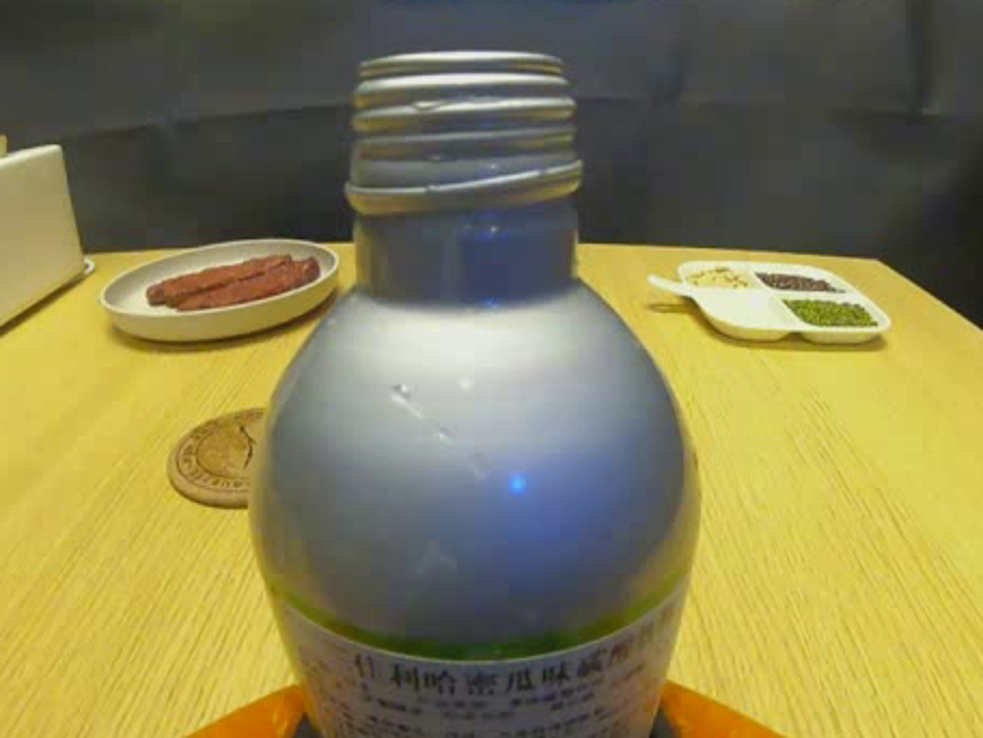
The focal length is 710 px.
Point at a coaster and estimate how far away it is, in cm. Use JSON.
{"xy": [216, 458], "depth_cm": 33.0}
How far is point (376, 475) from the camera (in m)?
0.076
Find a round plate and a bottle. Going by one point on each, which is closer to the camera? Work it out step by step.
Round plate: at (160, 320), depth ≈ 45.6 cm
Bottle: at (475, 493), depth ≈ 7.4 cm
Compare the depths: 7.4 < 45.6
Answer: bottle
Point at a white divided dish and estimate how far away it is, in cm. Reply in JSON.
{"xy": [779, 301], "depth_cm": 47.7}
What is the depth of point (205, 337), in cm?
46.3
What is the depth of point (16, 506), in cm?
30.1
